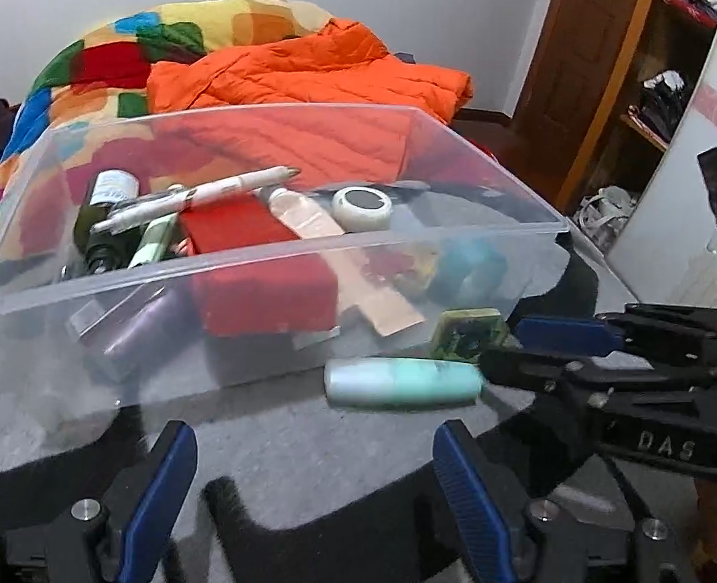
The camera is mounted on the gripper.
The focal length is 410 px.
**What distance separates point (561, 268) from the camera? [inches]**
11.7

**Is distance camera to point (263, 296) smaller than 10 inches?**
yes

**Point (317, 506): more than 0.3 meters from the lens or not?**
no

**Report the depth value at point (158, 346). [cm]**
13.6

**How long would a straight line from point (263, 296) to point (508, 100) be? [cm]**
268.2

